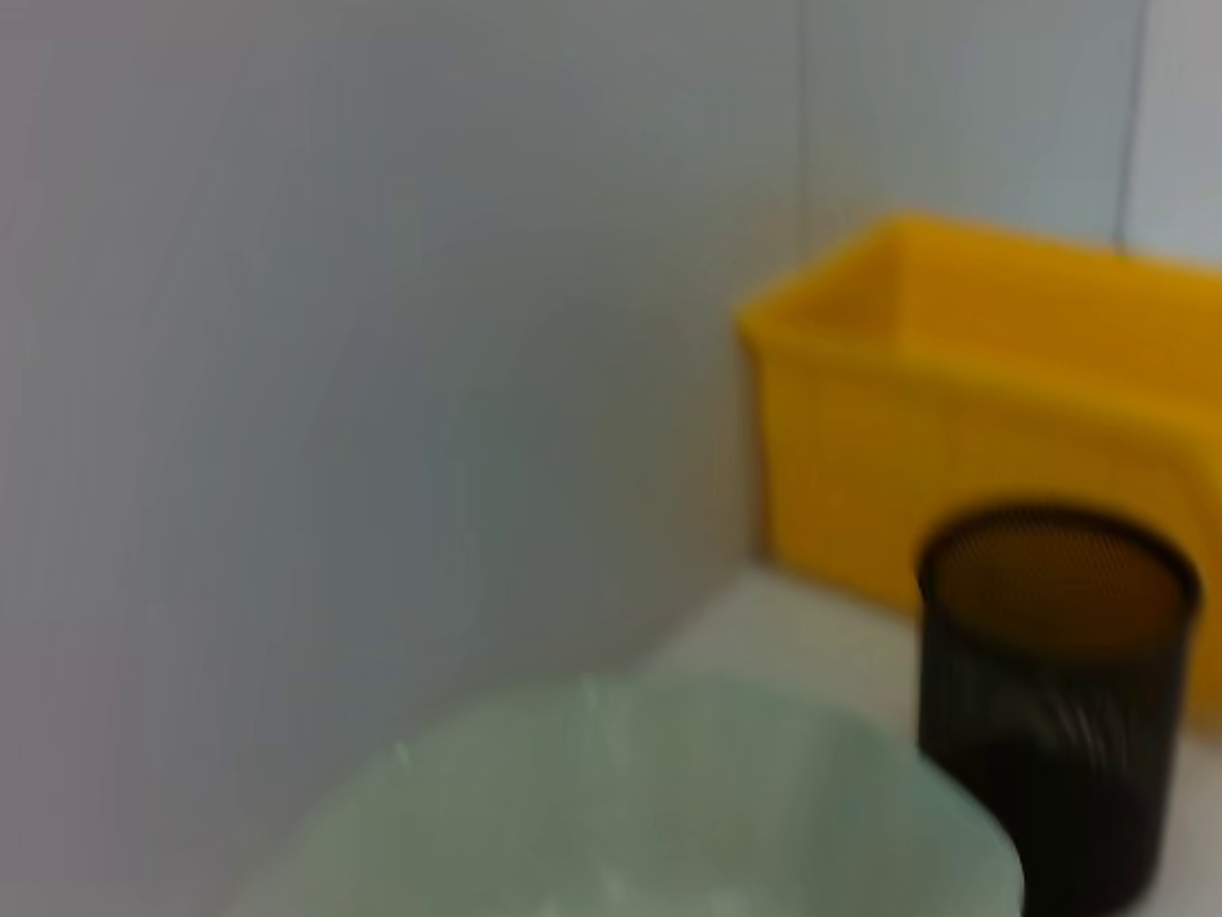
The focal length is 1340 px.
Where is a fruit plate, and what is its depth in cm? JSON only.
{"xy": [662, 825], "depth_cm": 43.0}
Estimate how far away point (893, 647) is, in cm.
54.1
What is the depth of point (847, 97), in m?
0.566
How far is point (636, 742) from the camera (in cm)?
43.2
